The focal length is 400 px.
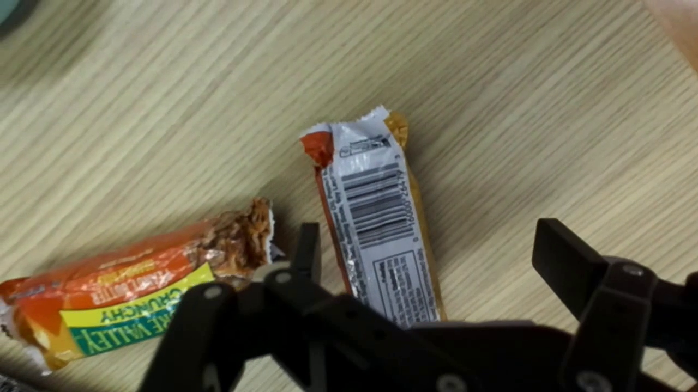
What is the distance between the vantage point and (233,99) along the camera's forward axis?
0.179 metres

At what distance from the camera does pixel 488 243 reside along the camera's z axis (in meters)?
0.194

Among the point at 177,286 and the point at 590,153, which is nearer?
the point at 177,286

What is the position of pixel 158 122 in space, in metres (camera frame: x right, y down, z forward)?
(-0.088, -0.031, 0.180)

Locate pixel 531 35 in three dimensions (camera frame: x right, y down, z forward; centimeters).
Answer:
(8.0, -6.9, 17.7)

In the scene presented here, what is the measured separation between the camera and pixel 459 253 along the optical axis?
0.195 metres

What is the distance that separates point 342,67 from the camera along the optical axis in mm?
178

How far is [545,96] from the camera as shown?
182 millimetres

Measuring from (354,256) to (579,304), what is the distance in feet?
0.271

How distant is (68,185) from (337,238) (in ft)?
0.420

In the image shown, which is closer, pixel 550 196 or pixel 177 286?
pixel 177 286

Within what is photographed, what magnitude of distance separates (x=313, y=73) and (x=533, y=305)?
0.156 m

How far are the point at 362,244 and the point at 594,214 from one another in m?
0.117

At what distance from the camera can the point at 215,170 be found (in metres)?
0.184

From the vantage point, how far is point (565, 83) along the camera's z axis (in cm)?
18.1

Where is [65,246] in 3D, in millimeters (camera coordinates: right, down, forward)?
(-136, 26, 189)

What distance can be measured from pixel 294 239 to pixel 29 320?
0.116m

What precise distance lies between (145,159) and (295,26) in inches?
3.58

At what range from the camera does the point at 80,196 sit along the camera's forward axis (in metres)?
0.185

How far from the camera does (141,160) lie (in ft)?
0.599
